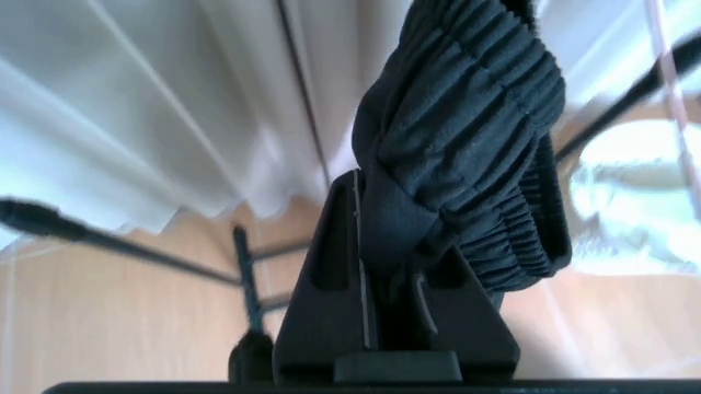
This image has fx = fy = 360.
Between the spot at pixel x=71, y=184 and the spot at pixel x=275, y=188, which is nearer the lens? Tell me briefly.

The spot at pixel x=71, y=184 is nearer the lens.

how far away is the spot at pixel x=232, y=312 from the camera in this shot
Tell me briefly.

Maybe 1190 millimetres.

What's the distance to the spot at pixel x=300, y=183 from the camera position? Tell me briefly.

The depth is 1165 millimetres.

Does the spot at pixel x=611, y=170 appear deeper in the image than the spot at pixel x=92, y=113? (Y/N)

Y

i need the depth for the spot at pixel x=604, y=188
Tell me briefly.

I'd say 1214 millimetres.

